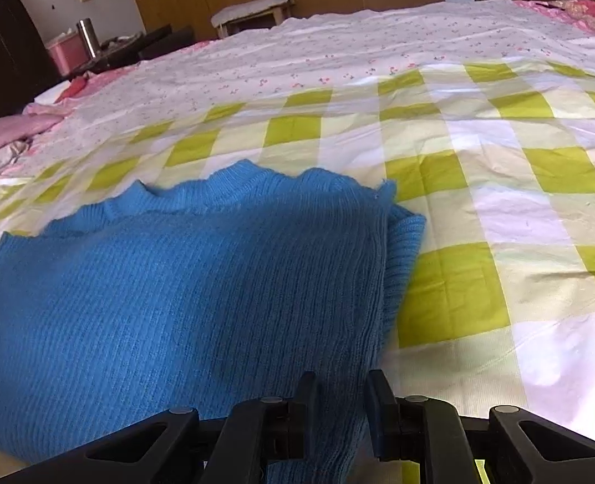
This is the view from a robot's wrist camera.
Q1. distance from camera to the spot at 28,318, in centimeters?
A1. 22.8 centimeters

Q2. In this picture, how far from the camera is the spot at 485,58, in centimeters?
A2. 46.8 centimeters

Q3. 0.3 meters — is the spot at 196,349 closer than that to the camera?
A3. yep

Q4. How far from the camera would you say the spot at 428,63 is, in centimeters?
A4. 48.8 centimeters

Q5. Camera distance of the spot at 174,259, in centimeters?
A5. 22.8 centimeters

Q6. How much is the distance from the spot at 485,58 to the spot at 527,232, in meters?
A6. 0.369 meters

